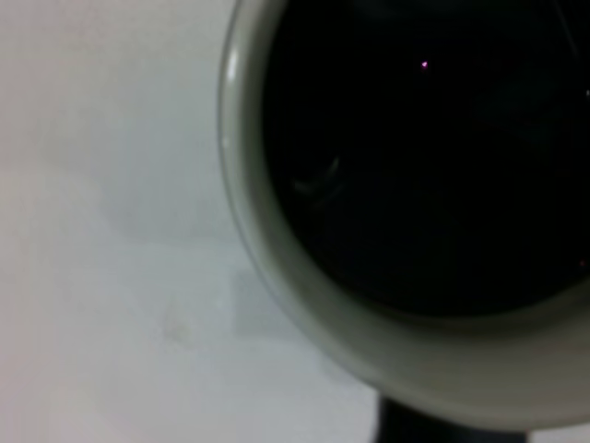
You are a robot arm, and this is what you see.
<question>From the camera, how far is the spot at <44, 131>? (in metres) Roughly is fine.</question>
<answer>0.18 m</answer>
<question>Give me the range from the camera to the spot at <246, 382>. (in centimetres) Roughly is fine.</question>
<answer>20 cm</answer>
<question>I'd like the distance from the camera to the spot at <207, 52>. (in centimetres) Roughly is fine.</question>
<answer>17 cm</answer>
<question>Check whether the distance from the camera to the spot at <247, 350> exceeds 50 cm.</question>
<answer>No</answer>
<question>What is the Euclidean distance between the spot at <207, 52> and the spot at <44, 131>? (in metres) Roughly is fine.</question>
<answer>0.06 m</answer>
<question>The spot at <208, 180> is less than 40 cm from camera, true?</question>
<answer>Yes</answer>
